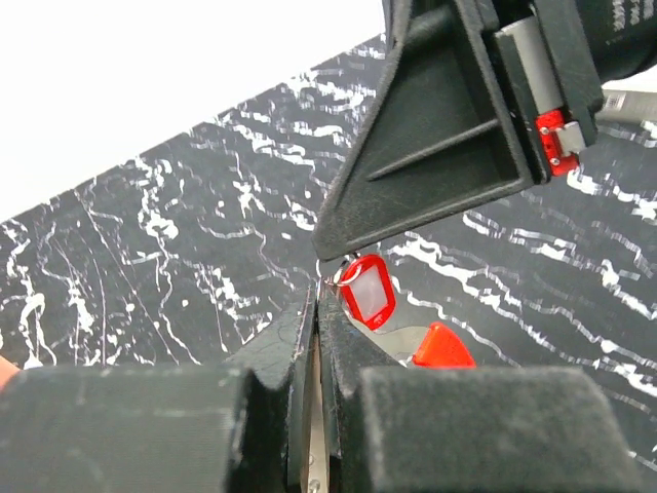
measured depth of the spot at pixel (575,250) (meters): 0.29
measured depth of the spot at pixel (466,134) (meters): 0.14
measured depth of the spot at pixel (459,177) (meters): 0.14
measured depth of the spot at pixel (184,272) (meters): 0.35
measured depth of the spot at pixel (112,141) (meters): 0.53
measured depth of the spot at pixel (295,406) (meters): 0.05
